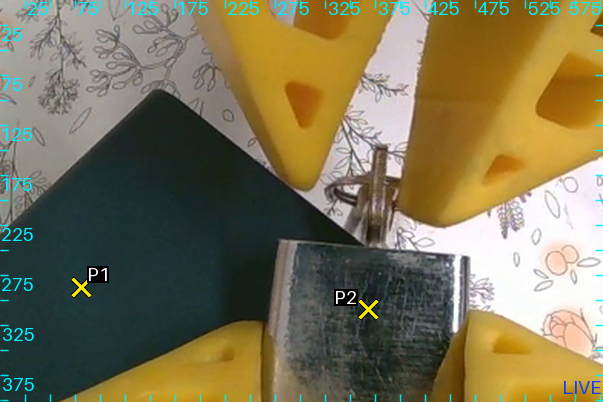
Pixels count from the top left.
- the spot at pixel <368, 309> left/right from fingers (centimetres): 0.1 right
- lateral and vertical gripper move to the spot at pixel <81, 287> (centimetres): 4.8 left, then 0.3 up
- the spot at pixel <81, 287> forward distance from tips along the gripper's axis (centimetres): 1.1
